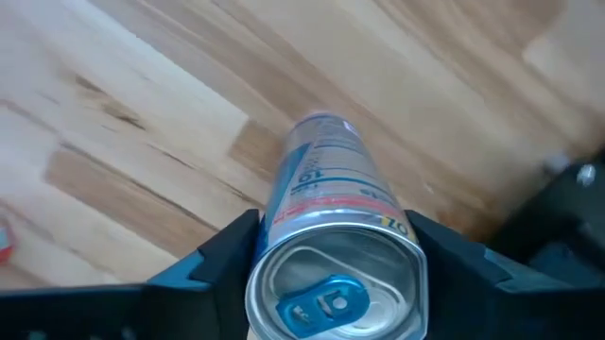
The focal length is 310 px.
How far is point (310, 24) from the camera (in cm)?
18.2
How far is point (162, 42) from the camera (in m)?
0.19
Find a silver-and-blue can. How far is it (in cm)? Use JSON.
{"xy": [325, 179], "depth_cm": 9.1}
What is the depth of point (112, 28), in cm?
18.7
